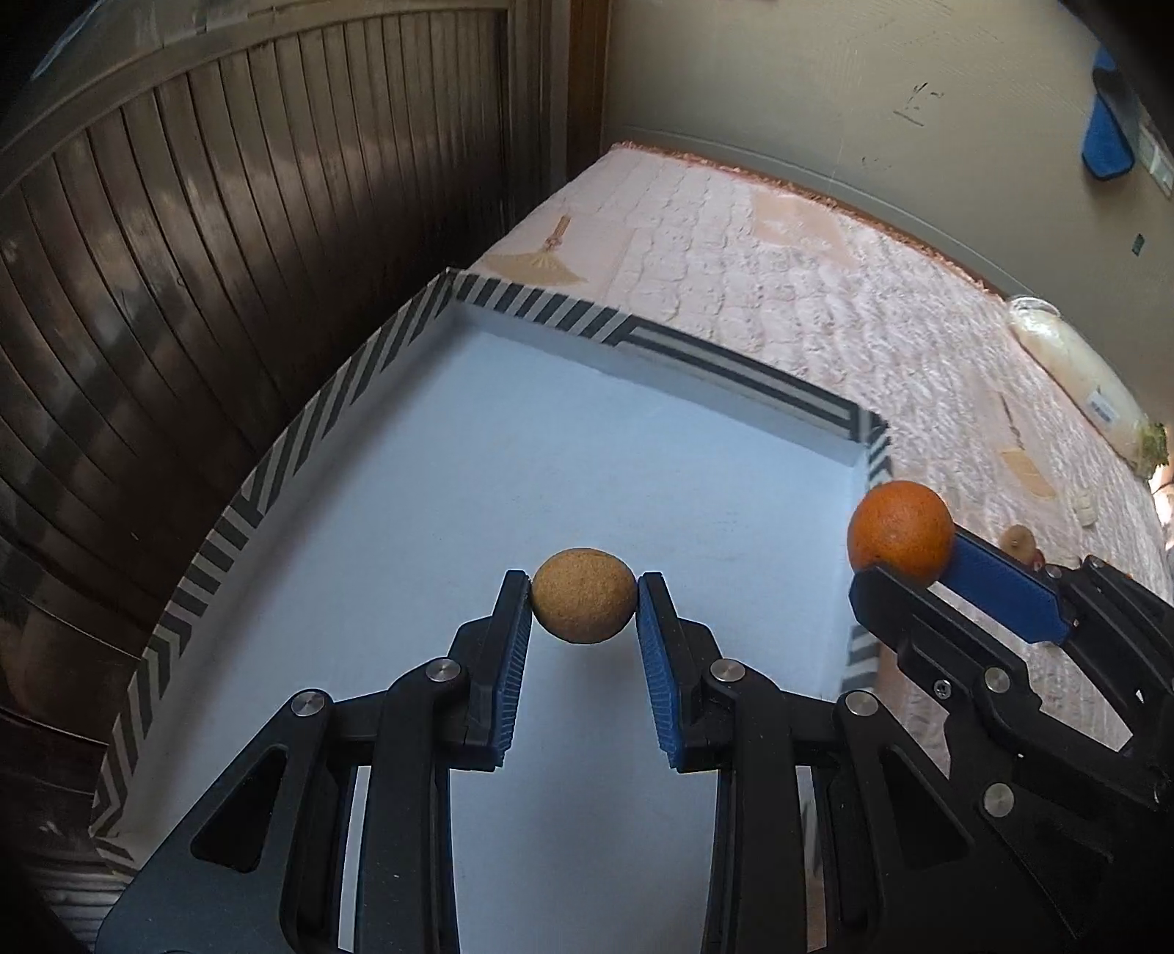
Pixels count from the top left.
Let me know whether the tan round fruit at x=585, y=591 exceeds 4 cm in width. no
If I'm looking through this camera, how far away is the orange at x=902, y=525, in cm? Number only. 9.4
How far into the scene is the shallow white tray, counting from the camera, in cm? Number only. 19.2
